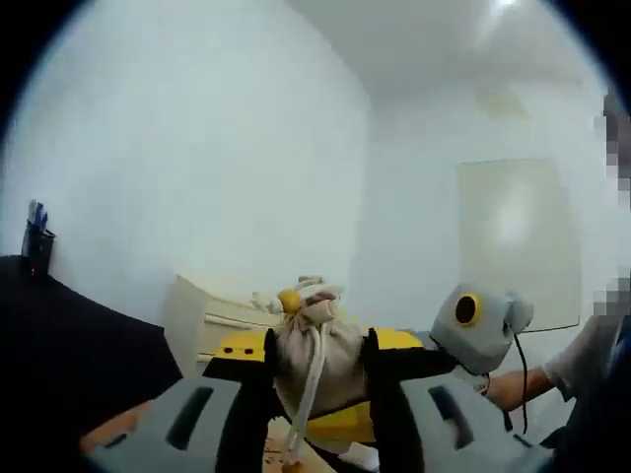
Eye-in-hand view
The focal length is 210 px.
Taking depth into account, the beige cloth drawstring bag at pixel x=317, y=370 and the surface at x=191, y=78 are 739 mm apart.
Between the surface at x=290, y=327 and the surface at x=381, y=203, the one that comes first in depth is the surface at x=290, y=327.
Relative to the camera, the surface at x=426, y=176 sits at a depth of 922 mm.
Measured from the camera, the beige cloth drawstring bag at pixel x=317, y=370 is 84 mm away.
The range from the camera to the surface at x=264, y=360 is 76 mm.
Of the surface at x=151, y=173 and the surface at x=214, y=139, the one in front from the camera's view is the surface at x=151, y=173.
In the real scene, the surface at x=264, y=360 and the surface at x=214, y=139 are separated by 600 mm, point to point.
The image puts the surface at x=191, y=78 at a depth of 404 mm.
